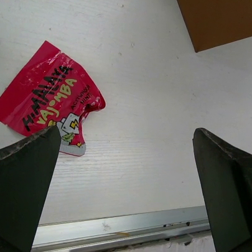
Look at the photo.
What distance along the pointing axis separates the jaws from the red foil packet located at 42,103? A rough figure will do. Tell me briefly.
About 67 mm, forward only.
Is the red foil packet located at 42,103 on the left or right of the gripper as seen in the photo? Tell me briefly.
From what I can see, left.
